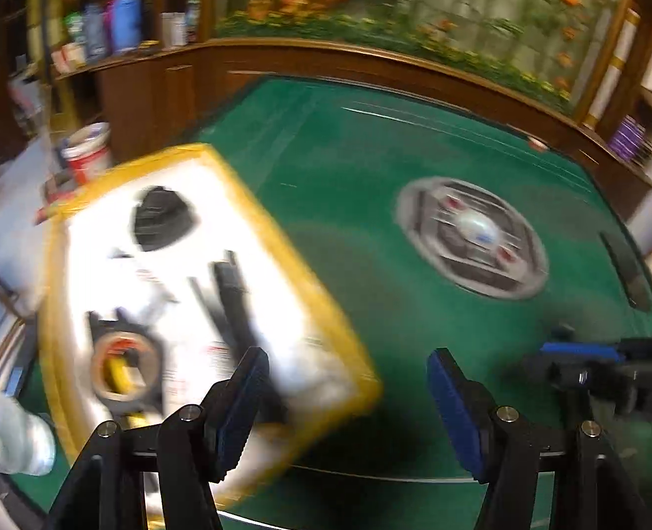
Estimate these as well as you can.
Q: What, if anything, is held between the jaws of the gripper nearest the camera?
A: Nothing; the jaws are empty.
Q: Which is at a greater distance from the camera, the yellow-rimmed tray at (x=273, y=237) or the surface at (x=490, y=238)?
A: It would be the surface at (x=490, y=238).
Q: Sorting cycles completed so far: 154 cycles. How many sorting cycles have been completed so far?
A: A total of 154 sorting cycles have been completed so far.
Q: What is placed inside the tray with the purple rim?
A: The tray's rim is yellow, not purple.
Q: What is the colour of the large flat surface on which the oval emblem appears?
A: Dark green.
